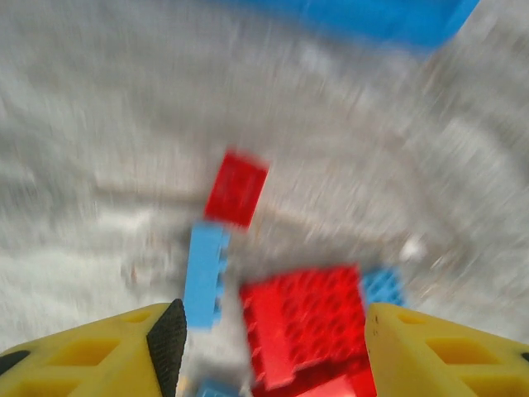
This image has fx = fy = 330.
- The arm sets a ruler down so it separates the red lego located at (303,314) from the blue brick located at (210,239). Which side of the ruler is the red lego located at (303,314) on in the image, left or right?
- right
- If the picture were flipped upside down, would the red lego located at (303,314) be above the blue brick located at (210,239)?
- yes
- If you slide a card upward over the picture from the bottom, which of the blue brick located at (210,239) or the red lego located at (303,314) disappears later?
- the blue brick
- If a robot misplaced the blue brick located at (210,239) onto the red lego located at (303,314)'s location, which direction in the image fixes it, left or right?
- left
